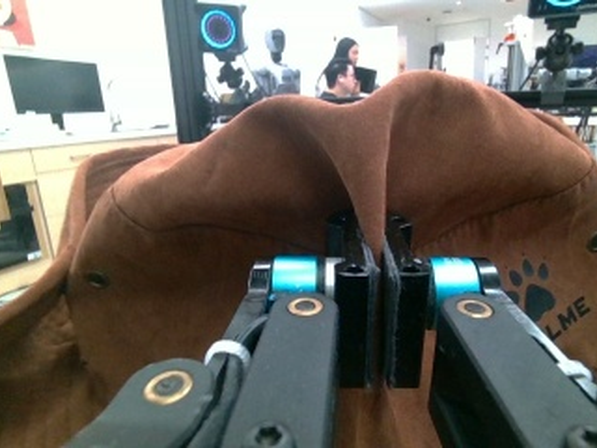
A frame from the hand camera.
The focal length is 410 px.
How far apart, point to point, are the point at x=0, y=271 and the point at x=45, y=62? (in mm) approximately 1495 mm
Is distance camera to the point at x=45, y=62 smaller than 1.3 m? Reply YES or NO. NO
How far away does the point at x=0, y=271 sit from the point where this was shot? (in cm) approximately 246.3 cm
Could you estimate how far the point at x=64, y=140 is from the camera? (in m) approximately 2.693 m
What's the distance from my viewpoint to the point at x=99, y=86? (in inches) approximately 130.4 in
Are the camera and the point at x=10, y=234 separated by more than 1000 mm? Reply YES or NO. YES
